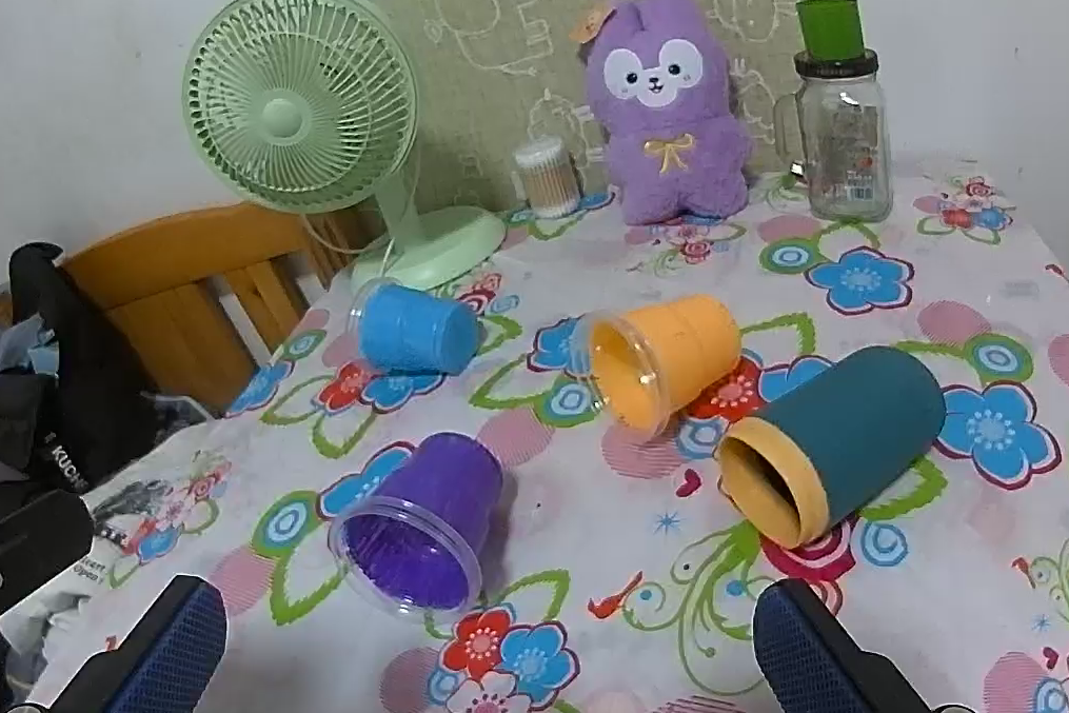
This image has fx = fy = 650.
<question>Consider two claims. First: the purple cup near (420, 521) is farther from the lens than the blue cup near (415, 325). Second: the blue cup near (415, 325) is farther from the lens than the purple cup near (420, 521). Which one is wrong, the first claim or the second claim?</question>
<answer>the first claim</answer>
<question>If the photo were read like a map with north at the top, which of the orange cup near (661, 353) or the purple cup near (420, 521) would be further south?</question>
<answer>the purple cup</answer>
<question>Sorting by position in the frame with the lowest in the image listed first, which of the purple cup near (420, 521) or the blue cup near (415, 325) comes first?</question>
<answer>the purple cup</answer>
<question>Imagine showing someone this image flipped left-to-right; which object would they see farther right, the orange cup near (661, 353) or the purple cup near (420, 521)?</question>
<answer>the purple cup</answer>
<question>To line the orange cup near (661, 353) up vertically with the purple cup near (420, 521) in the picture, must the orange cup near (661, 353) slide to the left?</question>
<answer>yes</answer>
